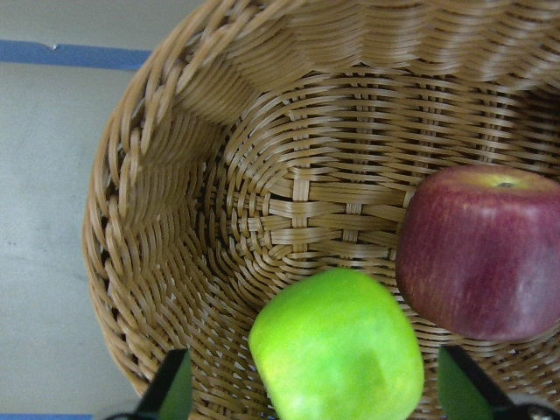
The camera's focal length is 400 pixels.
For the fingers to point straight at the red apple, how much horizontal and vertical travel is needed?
6.9cm to the right / 3.5cm up
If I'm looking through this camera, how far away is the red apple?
16.8cm
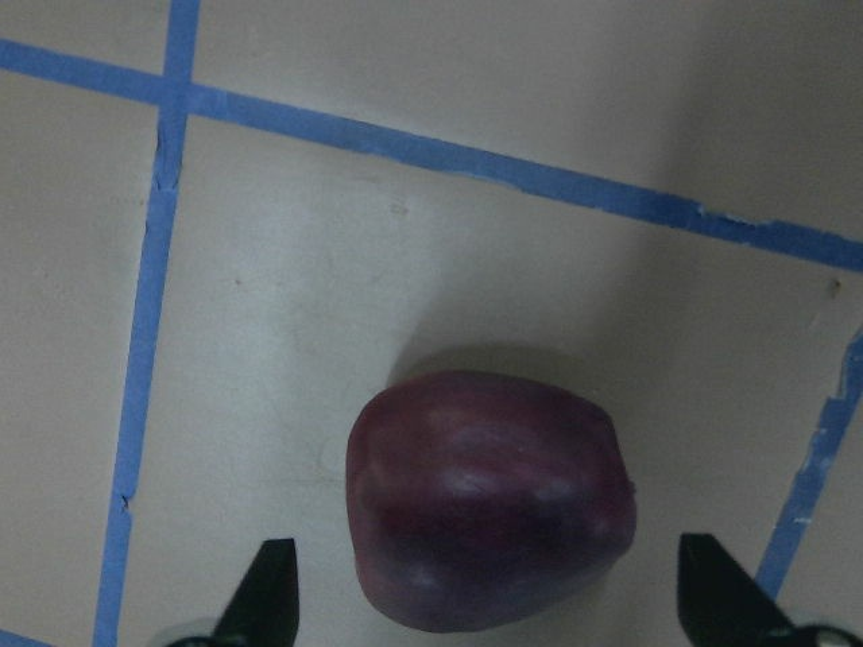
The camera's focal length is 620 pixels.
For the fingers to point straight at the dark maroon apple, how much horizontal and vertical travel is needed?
0.3cm to the right / 1.2cm up
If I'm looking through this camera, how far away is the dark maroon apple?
17.1cm
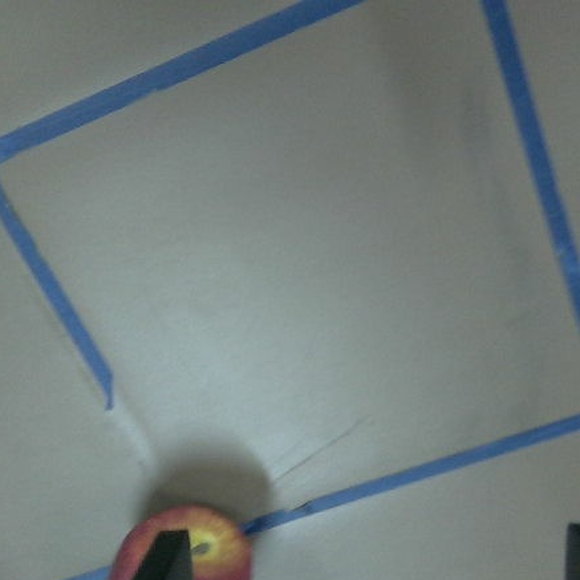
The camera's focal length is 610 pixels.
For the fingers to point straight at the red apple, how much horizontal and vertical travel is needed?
6.8cm to the left / 7.9cm down
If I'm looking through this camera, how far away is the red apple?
31.5cm
